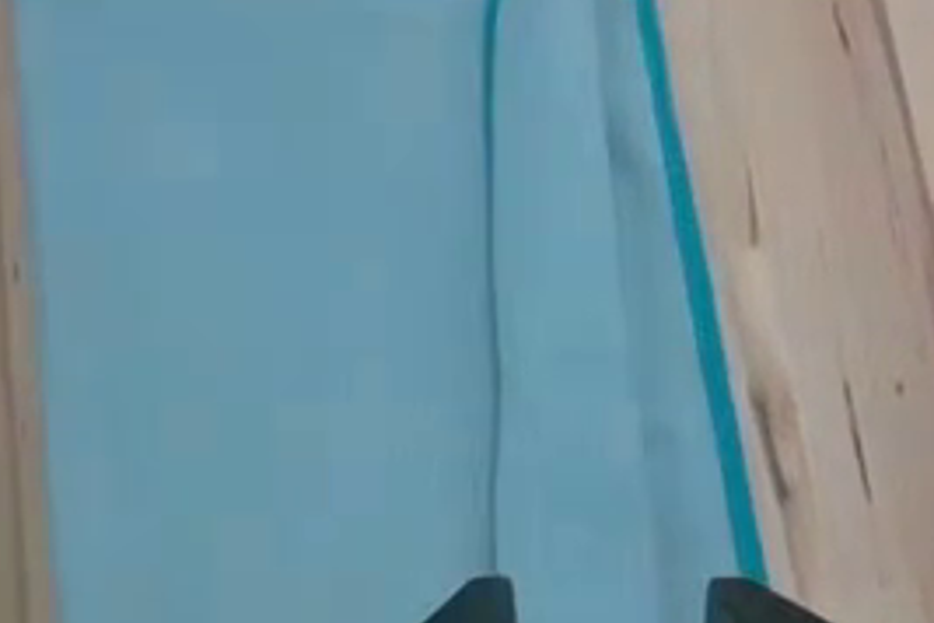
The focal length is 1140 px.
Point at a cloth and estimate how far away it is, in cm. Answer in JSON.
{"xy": [369, 316], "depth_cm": 27.3}
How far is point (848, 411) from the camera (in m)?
0.272
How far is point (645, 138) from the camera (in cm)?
28.4
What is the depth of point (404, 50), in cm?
28.7
